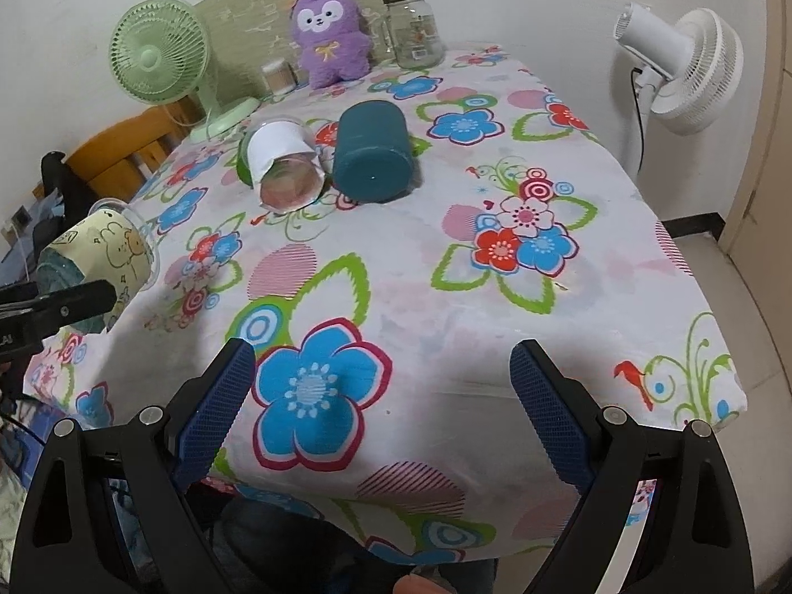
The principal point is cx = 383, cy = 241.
Input: What are the coordinates, in cm, of the dark teal cylinder in a camera-centered frame with axes x right, y up, z backward?
Output: -0.6, 6.9, -24.7
Input: Relative to the camera, what is the 3D location of the green fan? Give three values in cm along the axes x right, y up, z backward.
Output: -39.0, 33.7, -45.1
Input: Using a camera-centered coordinate system with x right, y up, z backward, where is the purple plush, in cm?
Output: -10.1, 43.4, -52.4
